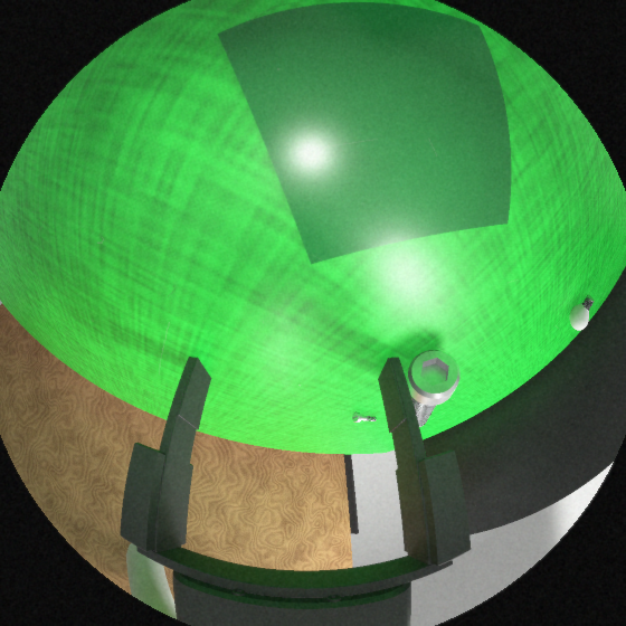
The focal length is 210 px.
How far is the point at 305,237 away from the bolt at 435,375? roughly 10.1 cm
How far is the tile at 375,135 away from the point at 249,397? roughly 16.2 cm
How far is the point at 304,471 away from the point at 136,295? roughly 53.7 cm
How far is the point at 94,234 away from the point at 133,173? roughly 3.8 cm
The tile at 375,135 vs the bolt at 435,375, which is nearer the lens? Going with the tile.
